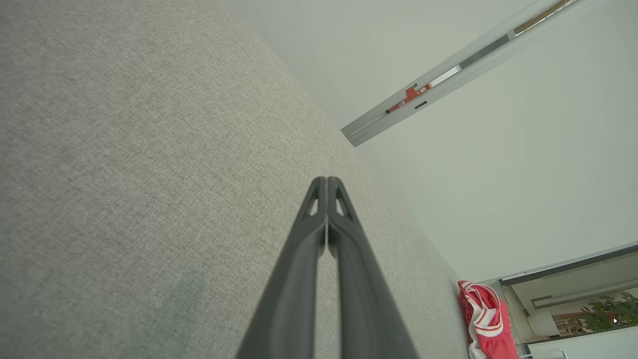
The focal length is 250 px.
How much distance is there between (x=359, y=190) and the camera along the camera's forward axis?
37.2cm

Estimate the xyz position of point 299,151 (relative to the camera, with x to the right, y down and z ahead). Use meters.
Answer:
(-0.025, -0.023, 0.291)

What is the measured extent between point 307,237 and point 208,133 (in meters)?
0.166

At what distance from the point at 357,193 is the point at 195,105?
241 millimetres

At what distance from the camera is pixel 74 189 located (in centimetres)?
12.3

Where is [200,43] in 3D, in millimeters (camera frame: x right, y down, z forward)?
(-125, -132, 250)

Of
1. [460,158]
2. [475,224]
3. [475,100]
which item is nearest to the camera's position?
[475,100]

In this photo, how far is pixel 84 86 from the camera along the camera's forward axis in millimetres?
147

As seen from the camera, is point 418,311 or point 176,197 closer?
point 176,197

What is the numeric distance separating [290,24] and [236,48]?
406 millimetres

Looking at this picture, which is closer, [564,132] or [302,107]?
[302,107]

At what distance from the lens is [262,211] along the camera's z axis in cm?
20.9

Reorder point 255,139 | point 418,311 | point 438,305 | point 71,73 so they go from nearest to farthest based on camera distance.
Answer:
1. point 71,73
2. point 255,139
3. point 418,311
4. point 438,305

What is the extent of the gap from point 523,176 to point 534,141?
0.404ft

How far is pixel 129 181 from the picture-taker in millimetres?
145

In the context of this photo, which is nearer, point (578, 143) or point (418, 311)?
point (418, 311)

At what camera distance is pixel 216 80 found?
240 mm

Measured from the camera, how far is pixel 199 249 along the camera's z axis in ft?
0.520

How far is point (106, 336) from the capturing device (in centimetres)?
11.1

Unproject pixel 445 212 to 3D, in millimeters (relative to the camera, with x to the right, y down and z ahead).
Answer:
(455, 154, 887)

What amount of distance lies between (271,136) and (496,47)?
2.079 ft

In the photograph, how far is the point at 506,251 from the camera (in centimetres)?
94.7

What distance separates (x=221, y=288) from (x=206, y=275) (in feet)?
0.045
